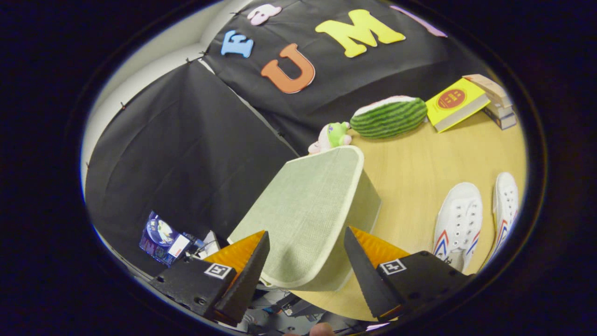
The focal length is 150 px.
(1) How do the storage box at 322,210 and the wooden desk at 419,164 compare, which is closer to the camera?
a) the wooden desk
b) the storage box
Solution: b)
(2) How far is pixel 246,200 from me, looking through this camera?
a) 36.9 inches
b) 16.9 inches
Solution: a)
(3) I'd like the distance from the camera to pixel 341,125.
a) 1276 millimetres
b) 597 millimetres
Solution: b)
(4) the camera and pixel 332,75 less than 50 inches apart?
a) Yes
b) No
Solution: a)
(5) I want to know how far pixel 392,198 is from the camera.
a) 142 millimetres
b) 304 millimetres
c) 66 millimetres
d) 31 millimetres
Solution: b)
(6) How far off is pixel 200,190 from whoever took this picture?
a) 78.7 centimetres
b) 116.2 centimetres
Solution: a)
